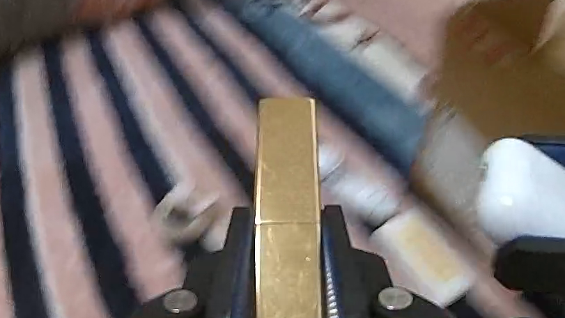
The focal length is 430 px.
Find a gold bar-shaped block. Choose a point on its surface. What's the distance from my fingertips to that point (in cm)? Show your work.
Where the fingertips would meet: pixel (284, 219), depth ≈ 13.1 cm
Gold bar-shaped block: pixel (288, 187), depth ≈ 11.9 cm
Ahead = object depth − fingertip depth = 11.9 − 13.1 = -1.2 cm
Right of the fingertips ≈ 0.1 cm
Down from the fingertips ≈ -1.2 cm
Distance = √(ahead² + right² + down²) = √((-1.2)² + 0.1² + (-1.2)²) = 1.7 cm
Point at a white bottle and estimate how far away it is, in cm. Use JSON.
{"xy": [358, 183], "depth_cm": 34.9}
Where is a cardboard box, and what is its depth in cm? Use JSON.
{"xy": [553, 61], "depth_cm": 33.8}
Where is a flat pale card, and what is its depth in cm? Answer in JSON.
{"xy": [428, 253], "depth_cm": 31.0}
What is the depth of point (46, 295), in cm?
26.1
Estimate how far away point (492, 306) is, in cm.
27.2
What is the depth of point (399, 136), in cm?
42.1
